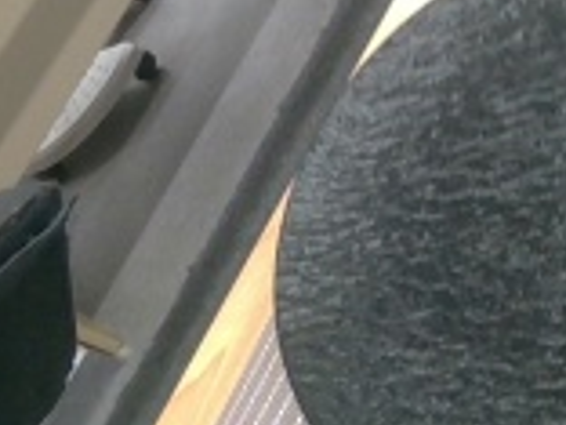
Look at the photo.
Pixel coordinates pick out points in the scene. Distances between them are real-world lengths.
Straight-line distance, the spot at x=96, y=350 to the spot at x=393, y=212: 49.1 inches.
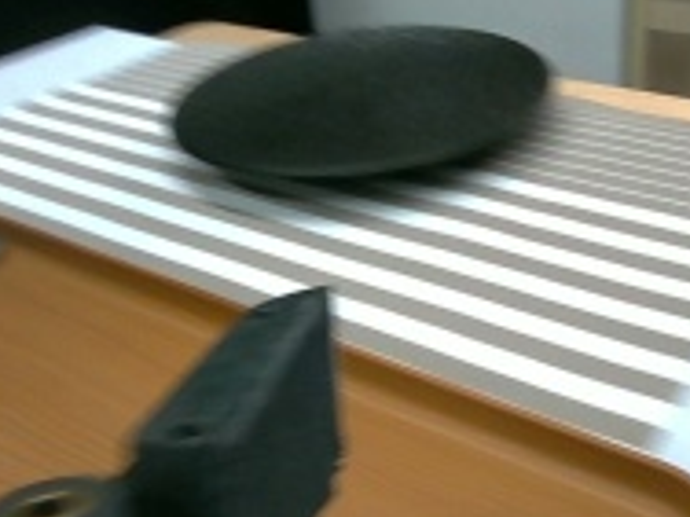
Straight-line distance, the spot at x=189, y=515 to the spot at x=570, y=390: 8.0 inches.
